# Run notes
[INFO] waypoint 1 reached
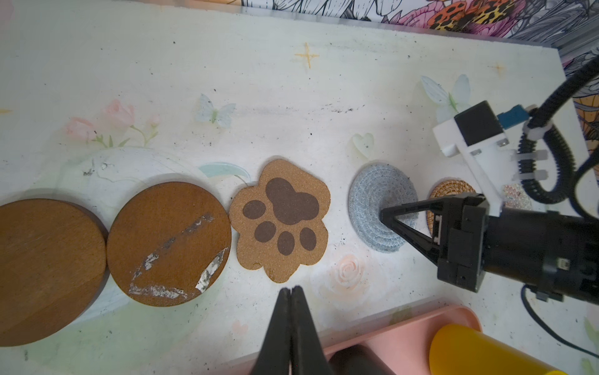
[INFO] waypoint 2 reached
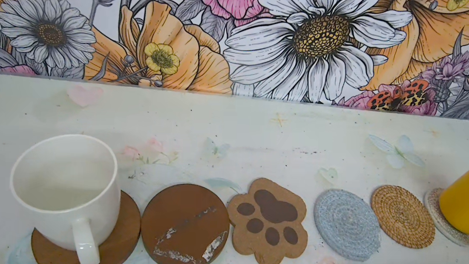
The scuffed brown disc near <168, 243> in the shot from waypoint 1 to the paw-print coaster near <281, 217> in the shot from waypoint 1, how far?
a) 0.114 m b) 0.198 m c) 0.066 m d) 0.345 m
a
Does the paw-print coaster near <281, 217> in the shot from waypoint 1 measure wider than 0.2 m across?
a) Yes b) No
b
